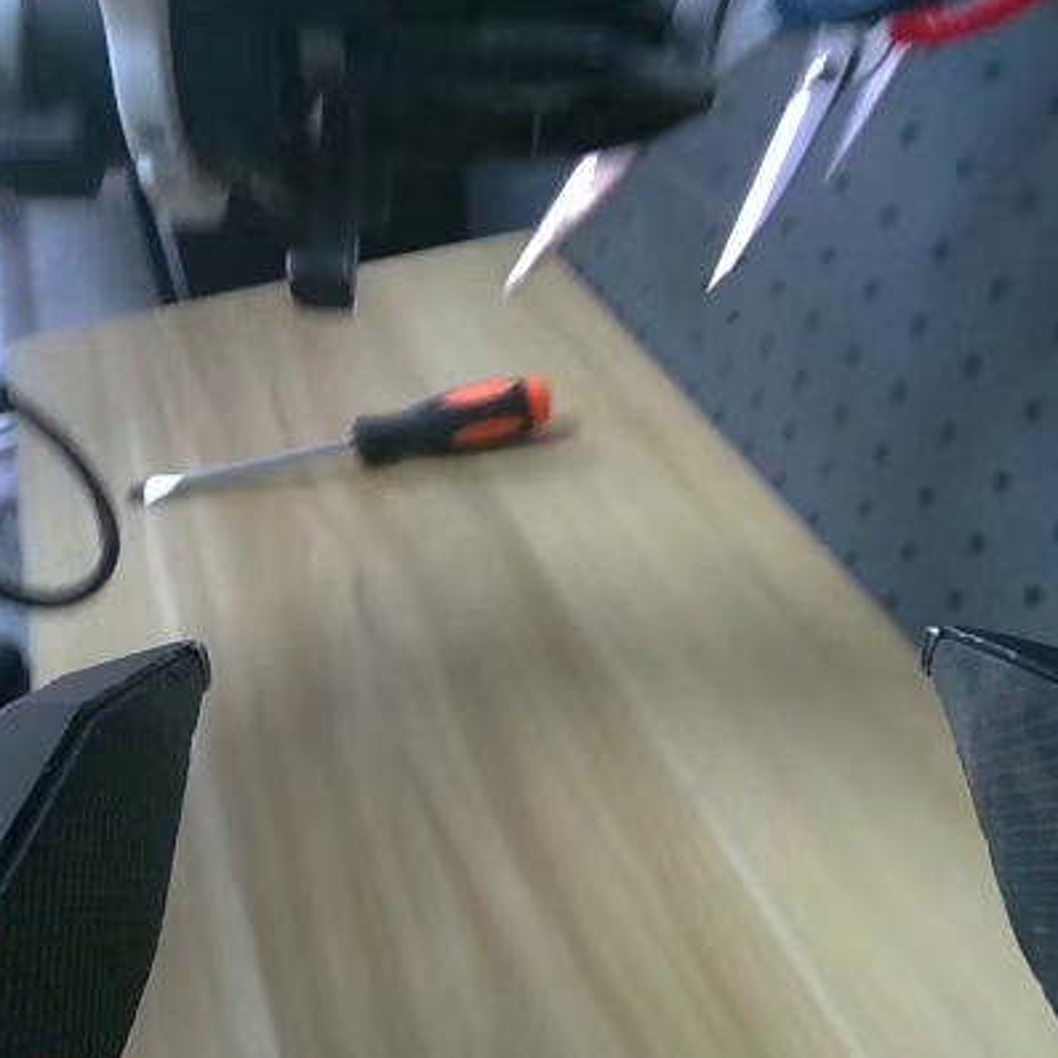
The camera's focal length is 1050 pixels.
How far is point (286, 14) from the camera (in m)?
0.22
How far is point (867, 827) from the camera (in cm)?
32.3
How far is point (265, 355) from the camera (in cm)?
55.2
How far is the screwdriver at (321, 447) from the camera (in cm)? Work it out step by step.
Actual size ≈ 18.8 cm
Endpoints: (134, 485), (550, 402)
Size in the image = √((550 − 134)² + (485 − 402)²) = 424 px
Depth = focal length × actual size ÷ size in the image = 1050 × 18.8 ÷ 424 = 46.6 cm
